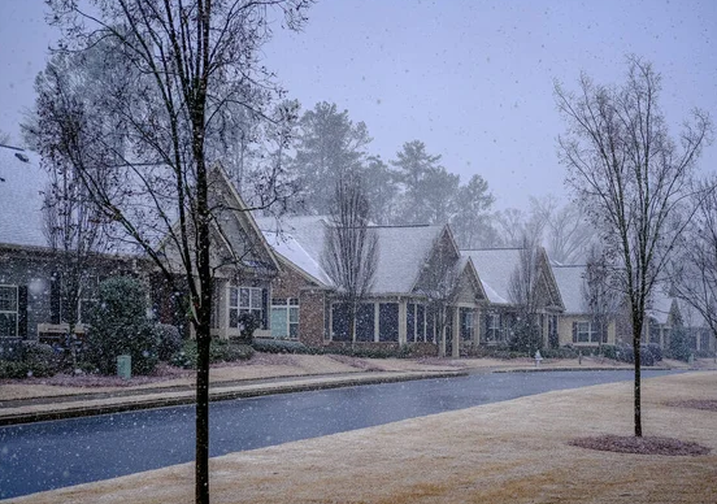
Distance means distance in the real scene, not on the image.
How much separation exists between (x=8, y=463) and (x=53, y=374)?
12090 mm

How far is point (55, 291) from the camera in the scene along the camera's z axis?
28.0 meters

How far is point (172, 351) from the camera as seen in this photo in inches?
1061

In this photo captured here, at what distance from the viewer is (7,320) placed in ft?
86.9

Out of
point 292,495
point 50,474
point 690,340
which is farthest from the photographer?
point 690,340

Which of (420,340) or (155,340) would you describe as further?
(420,340)

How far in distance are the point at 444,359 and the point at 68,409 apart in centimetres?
2720

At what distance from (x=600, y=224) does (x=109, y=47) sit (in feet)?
34.8

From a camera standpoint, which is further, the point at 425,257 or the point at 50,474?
the point at 425,257

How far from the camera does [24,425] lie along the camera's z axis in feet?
51.3

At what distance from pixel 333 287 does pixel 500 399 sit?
19064 millimetres

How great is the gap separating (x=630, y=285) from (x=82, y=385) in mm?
15101

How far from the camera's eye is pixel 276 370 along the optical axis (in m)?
28.6

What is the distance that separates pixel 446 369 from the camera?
3512cm

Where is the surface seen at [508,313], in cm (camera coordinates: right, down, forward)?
(1048, 431, 5474)

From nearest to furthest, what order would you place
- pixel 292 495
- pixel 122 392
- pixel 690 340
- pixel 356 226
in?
pixel 292 495
pixel 122 392
pixel 356 226
pixel 690 340

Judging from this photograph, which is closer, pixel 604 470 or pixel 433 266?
pixel 604 470

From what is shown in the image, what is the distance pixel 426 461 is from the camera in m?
11.1

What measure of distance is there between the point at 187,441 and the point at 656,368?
41209mm

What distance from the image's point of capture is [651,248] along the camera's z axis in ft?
40.9

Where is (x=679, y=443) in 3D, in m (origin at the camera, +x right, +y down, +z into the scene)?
(5.28, 3.15, 12.82)

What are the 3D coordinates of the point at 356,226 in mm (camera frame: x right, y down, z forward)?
(-92, -1229, 38197)

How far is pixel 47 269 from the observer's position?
2795cm
